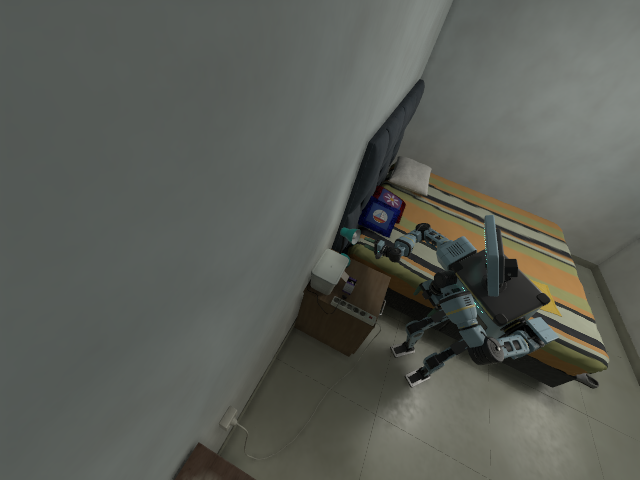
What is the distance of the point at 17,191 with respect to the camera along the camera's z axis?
7.65 inches

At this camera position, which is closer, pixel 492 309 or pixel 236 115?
pixel 236 115

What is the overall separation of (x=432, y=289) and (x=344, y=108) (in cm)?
84.1

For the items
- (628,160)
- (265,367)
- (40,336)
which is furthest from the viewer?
(628,160)

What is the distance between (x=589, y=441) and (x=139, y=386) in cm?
307.6

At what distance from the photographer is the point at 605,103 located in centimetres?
257.0

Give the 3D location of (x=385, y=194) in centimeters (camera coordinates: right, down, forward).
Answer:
(59.1, -41.1, 245.0)

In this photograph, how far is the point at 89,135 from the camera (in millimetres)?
221

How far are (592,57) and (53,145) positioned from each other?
3790 mm

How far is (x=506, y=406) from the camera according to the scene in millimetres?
2087

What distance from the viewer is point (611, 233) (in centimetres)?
319.7

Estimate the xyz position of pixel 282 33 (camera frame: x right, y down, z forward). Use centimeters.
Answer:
(-5.5, -30.1, 39.6)

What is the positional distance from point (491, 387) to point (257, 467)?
183.6cm

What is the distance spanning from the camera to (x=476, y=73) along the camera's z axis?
2822 millimetres

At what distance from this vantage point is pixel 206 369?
0.731m

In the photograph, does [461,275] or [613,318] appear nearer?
[461,275]

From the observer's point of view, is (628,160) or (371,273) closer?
(371,273)

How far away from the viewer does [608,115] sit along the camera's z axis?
2611 millimetres

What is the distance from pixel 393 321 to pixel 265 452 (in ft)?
4.482

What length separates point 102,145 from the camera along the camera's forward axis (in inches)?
9.21

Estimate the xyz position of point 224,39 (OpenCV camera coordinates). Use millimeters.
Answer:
(-107, -225, 304)

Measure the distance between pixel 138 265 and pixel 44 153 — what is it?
167 mm

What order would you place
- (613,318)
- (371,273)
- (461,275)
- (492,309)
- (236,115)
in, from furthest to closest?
(613,318)
(371,273)
(461,275)
(492,309)
(236,115)
